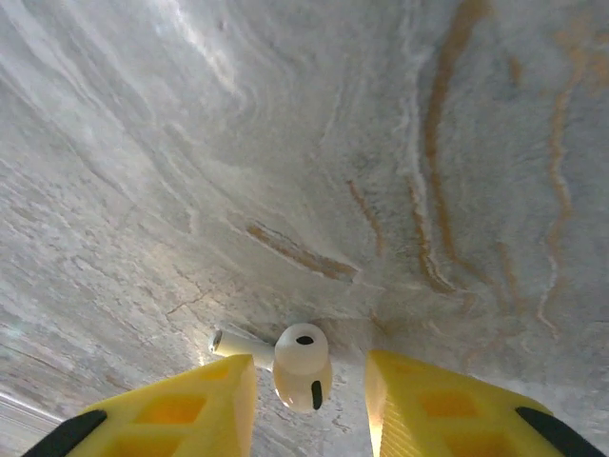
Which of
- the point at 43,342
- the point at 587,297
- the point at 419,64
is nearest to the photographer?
the point at 419,64

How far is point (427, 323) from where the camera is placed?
3.33 inches

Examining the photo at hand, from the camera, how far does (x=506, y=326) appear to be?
8.1cm

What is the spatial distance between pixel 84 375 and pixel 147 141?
5.11 inches

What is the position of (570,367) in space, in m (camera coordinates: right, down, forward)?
(0.063, 0.033, 0.087)

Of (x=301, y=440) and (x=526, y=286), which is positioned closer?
(x=526, y=286)

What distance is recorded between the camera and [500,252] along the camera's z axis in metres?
0.066

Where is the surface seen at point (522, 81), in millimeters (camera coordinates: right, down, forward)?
(27, -18, 46)

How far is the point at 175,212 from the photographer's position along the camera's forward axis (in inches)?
2.89

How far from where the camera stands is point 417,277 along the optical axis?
74 millimetres

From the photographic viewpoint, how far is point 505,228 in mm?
63

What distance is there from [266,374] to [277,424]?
0.045 metres

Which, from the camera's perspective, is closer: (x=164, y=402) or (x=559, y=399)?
(x=164, y=402)

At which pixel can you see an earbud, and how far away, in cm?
(303, 367), 9.2 cm

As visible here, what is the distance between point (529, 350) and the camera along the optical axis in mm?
86

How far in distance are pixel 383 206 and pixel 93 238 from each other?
6.5 cm

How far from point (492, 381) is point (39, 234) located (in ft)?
0.390

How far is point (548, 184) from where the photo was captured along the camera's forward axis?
0.182 feet
